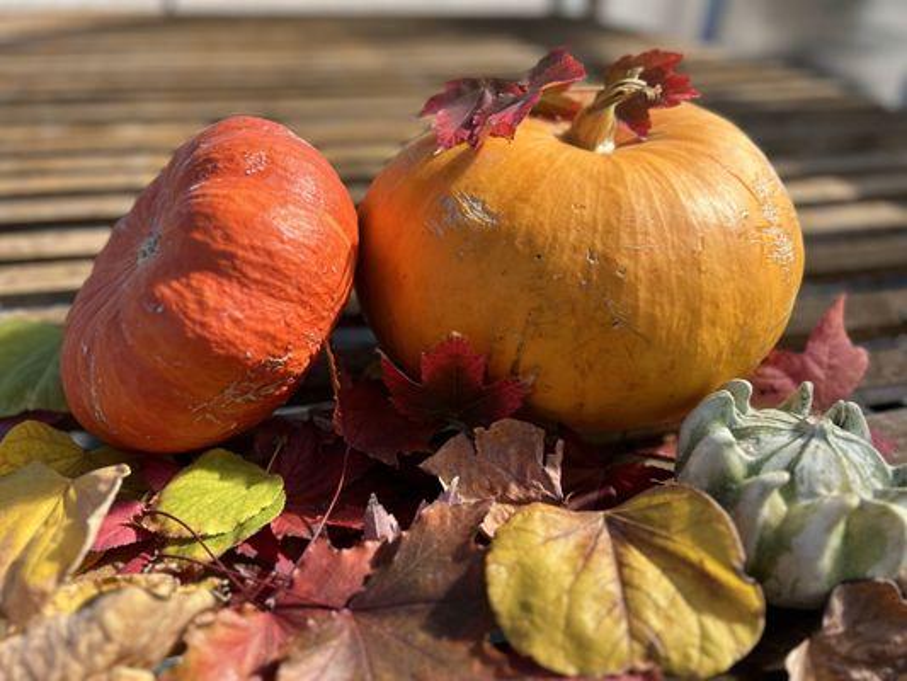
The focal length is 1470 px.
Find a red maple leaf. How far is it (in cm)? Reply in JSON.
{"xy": [496, 101], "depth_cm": 63.8}
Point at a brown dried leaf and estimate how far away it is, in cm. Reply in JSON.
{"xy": [499, 469], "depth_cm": 58.8}
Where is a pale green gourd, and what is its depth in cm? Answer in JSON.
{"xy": [798, 491], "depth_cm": 53.7}
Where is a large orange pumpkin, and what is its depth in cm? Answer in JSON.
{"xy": [586, 257], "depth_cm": 60.0}
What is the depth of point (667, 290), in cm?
60.3
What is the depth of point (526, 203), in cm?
60.7
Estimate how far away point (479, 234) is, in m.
0.61
